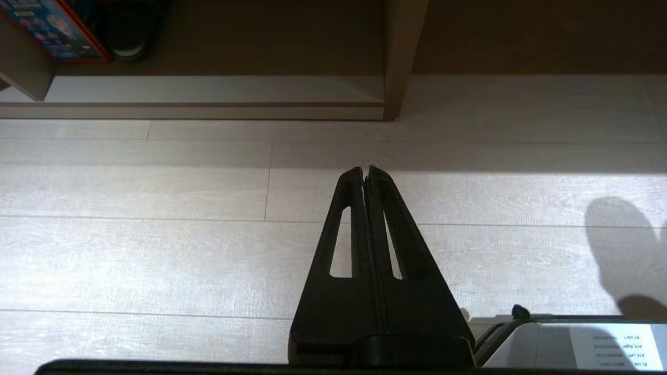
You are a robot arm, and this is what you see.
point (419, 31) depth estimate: 21in.
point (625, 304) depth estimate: 25in.
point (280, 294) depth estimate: 27in.
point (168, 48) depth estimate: 31in.
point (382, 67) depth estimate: 30in.
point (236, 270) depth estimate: 27in.
